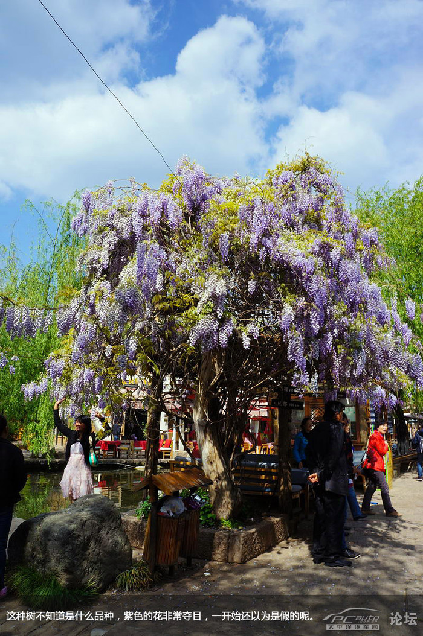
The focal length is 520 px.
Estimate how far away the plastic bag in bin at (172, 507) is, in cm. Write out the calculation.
Endpoints: (159, 507), (185, 507)
Real span ~ 28.5 cm
Apparent span = 185 - 159 = 26 px
Distance = focal length * real span / apparent span = 520 * 28.5 / 26 = 570.0 cm
